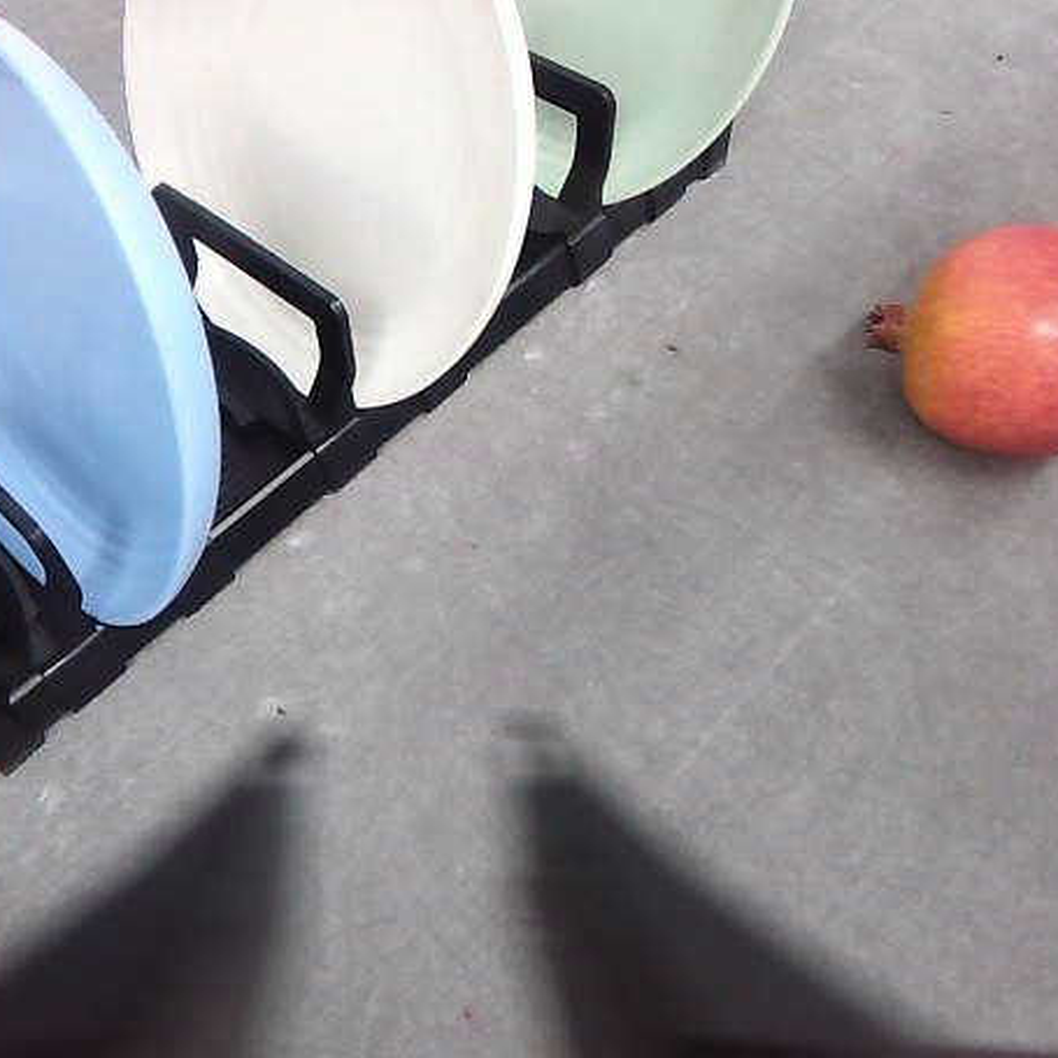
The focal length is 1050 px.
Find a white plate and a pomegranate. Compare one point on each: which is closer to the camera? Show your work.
White plate: pixel (336, 91), depth ≈ 39.1 cm
Pomegranate: pixel (1008, 342), depth ≈ 34.4 cm
Comparison: 34.4 < 39.1
Answer: pomegranate
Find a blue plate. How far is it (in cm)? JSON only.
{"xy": [19, 268], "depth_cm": 35.8}
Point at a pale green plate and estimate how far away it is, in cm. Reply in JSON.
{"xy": [675, 24], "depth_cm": 42.9}
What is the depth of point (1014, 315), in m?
0.344
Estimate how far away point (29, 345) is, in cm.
37.7
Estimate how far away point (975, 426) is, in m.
0.361
